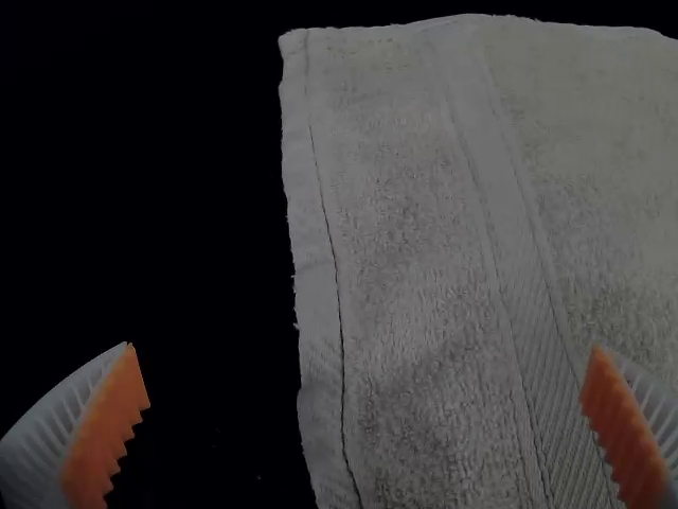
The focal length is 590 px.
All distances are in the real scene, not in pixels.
Q1. The spot at pixel column 575, row 457 is how far from the spot at pixel column 327, row 100?
A1. 6.3 inches

Q2. The spot at pixel column 528, row 217 and the spot at pixel column 327, row 100: which of them is farther from the lens?
A2. The spot at pixel column 327, row 100

Q3. Depth estimate for the spot at pixel column 478, row 432, please.
A3. 6.4 inches

Q4. How far does the spot at pixel column 584, row 74 lie from the point of view of this shot?
A4. 8.9 inches

Q5. The spot at pixel column 453, row 127 is it farther from camera than the spot at pixel column 575, row 457? Yes or no?
A5. Yes

Q6. Guess how far the spot at pixel column 507, row 364 is from the lens.
A6. 6.7 inches

